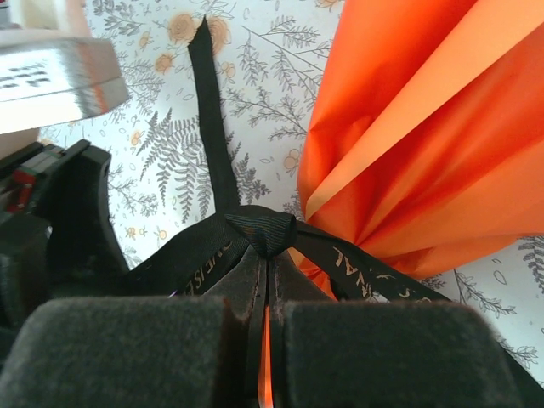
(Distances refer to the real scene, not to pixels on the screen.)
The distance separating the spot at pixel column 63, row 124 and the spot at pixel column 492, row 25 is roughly 443 millimeters.
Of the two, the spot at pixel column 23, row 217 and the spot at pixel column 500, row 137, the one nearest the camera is the spot at pixel column 23, row 217.
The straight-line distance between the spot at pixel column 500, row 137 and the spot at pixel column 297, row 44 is 174 millimeters.
